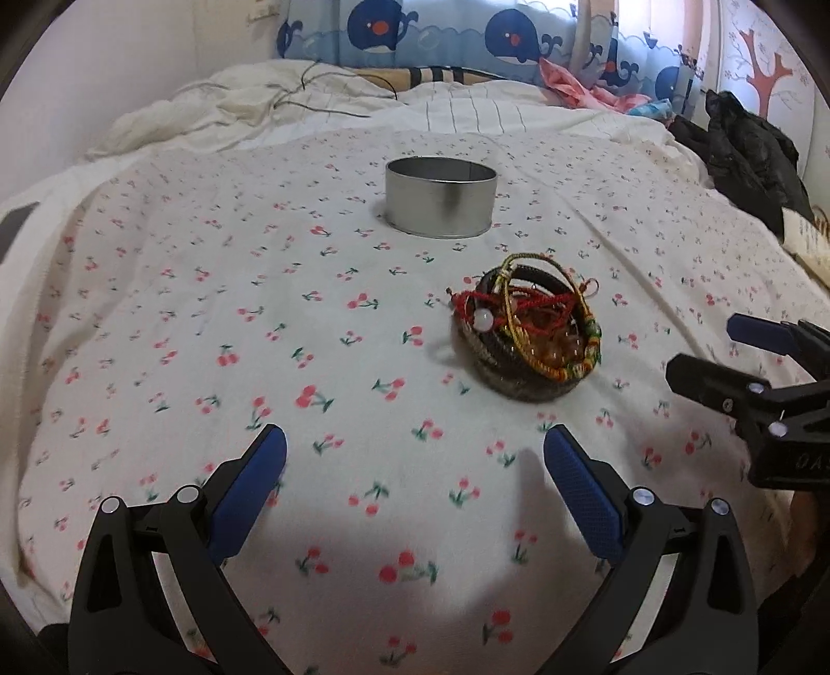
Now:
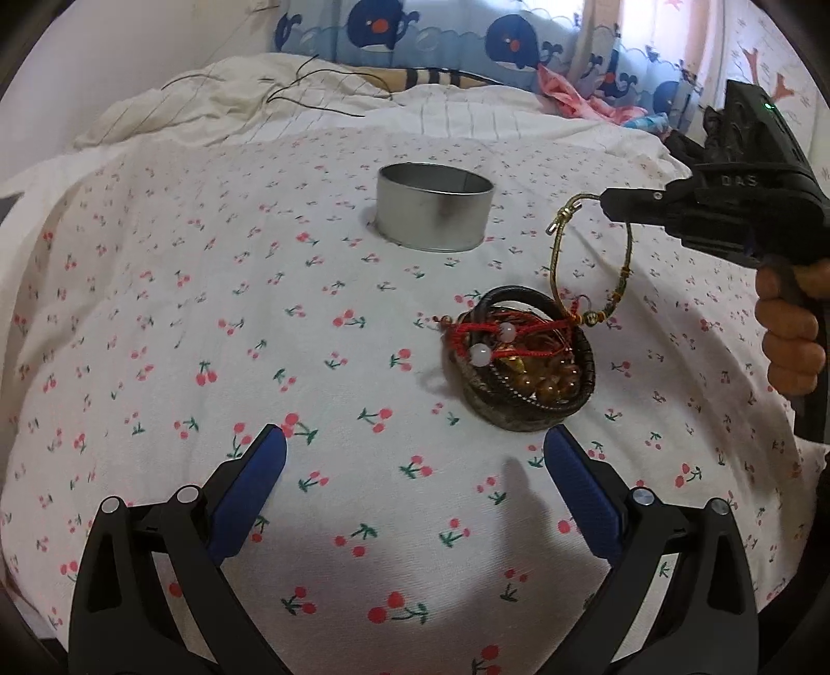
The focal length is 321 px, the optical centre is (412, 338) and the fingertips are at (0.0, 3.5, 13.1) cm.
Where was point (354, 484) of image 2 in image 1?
[367, 446]
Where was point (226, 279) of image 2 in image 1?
[245, 272]
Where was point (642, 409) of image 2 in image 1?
[650, 379]
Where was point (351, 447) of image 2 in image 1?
[365, 414]
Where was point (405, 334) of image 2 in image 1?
[416, 313]
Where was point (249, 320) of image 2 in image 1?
[267, 307]
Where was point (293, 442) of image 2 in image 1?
[309, 412]
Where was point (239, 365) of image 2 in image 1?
[259, 347]
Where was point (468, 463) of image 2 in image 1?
[478, 428]
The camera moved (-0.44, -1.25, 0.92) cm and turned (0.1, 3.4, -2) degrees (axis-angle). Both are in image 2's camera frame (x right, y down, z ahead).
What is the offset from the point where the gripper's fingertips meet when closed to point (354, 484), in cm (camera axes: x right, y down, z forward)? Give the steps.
In image 1: (367, 446)
Lens distortion: too large to triangulate
Depth ≈ 11.2 cm
Right of the camera ≈ -2.2 cm
Down from the camera ≈ 5.6 cm
From the fingertips = (right, down, depth) − fingertips = (-2.2, 5.6, 11.2) − (0.0, 3.5, 13.1) = (-2.2, 2.1, -1.9) cm
Between the fingers? maybe
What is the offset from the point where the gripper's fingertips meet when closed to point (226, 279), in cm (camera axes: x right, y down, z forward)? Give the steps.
In image 1: (245, 272)
Lens distortion: too large to triangulate
Depth ≈ 20.5 cm
Right of the camera ≈ -13.7 cm
Down from the camera ≈ -4.3 cm
From the fingertips = (right, down, depth) − fingertips = (-13.7, -4.3, 20.5) − (0.0, 3.5, 13.1) = (-13.7, -7.8, 7.4) cm
Between the fingers? no
